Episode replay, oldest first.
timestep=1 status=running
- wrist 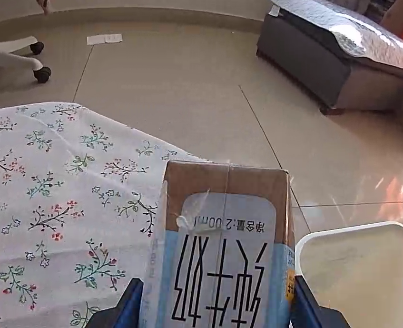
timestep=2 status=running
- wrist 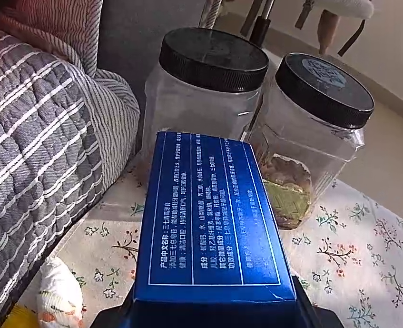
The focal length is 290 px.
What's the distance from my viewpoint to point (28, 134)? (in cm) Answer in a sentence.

The camera depth at point (28, 134) is 18.0 cm.

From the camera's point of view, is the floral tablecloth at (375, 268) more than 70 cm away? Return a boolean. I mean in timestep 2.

False

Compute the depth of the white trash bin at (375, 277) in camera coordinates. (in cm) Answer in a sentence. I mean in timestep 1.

The range from the camera to the white trash bin at (375, 277) is 37.1 cm.

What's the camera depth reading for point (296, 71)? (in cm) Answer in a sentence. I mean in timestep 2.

Relative to the camera, point (296, 71) sits at a depth of 22.2 cm.

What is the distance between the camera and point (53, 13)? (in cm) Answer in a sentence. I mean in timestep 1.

Looking through the camera, point (53, 13) is about 134.9 cm away.

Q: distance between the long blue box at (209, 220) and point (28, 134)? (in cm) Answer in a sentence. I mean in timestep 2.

The long blue box at (209, 220) and point (28, 134) sit about 14.6 cm from each other.

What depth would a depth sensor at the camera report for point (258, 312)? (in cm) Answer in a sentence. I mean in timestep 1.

The z-distance from the camera to point (258, 312) is 8.3 cm.

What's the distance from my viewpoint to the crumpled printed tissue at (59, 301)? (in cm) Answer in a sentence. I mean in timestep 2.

Relative to the camera, the crumpled printed tissue at (59, 301) sits at a depth of 17.8 cm.

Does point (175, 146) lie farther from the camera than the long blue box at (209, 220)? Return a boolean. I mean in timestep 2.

True

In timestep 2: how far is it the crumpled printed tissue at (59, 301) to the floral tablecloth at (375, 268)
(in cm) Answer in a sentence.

The distance separating the crumpled printed tissue at (59, 301) and the floral tablecloth at (375, 268) is roughly 33.7 cm.

